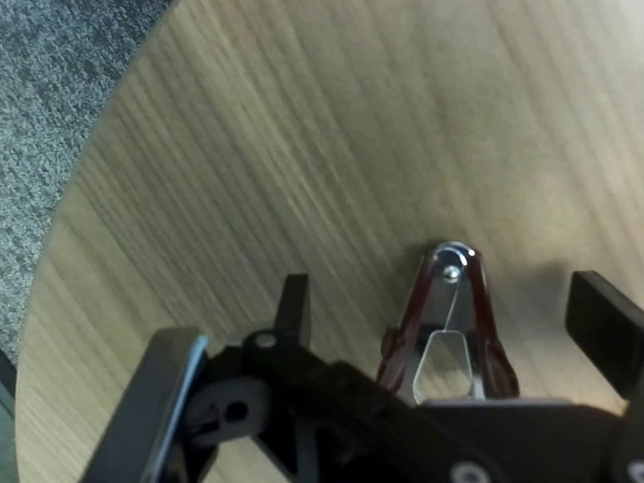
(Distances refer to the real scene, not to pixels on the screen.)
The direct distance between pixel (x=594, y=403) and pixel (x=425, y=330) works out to 72 mm.
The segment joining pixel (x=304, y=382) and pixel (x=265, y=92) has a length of 108 mm.
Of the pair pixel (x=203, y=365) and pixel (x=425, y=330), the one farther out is pixel (x=425, y=330).
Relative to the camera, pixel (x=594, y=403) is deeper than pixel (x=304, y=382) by 88 mm.
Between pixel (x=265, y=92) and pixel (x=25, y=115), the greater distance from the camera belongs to pixel (x=25, y=115).
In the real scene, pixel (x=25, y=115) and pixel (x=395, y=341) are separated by 1094 mm, point to point.
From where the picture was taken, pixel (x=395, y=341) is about 181 mm away.
